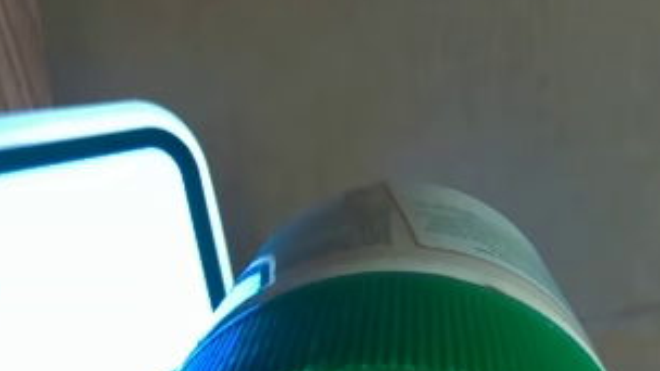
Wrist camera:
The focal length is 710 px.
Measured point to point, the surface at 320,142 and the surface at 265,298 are 7.7 inches apart.
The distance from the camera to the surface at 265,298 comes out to 3.3 inches.
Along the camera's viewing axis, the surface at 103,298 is 7.2 inches out.
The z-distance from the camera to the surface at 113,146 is 7.5 inches.
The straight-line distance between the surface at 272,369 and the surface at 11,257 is 4.7 inches.
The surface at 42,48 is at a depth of 11.7 inches.
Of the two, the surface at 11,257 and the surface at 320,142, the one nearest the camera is the surface at 11,257.
